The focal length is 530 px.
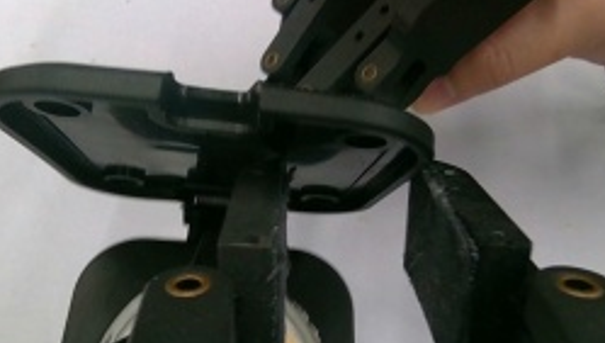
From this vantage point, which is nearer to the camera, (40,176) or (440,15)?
(440,15)

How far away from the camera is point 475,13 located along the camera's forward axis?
0.14 meters

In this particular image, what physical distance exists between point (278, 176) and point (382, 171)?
23 mm

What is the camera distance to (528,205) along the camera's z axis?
0.27m

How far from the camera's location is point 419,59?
14.8 cm

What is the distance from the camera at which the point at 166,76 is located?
8.4 centimetres

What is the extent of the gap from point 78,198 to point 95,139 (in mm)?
153

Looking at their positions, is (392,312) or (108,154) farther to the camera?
(392,312)

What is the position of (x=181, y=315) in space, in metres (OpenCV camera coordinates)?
(-0.016, 0.019, 0.067)

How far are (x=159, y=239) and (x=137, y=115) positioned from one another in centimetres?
6.3

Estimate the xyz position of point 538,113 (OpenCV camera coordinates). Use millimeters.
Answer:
(133, -33, 301)

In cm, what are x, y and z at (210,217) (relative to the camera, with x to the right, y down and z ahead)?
(-2.4, 1.2, 13.7)

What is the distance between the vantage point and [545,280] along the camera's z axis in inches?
2.86

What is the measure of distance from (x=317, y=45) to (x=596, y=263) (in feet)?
0.60

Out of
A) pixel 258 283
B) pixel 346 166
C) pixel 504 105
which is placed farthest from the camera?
pixel 504 105

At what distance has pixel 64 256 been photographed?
0.726 feet

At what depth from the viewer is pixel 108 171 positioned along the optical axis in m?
0.12

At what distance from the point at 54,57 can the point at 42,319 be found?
0.457 ft

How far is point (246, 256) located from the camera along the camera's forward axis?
77 mm

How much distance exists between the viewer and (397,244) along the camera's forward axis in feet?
0.81

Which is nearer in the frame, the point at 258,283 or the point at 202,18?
the point at 258,283

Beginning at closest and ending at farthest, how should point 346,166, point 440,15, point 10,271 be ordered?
point 346,166 → point 440,15 → point 10,271

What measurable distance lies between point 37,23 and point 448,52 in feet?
0.76
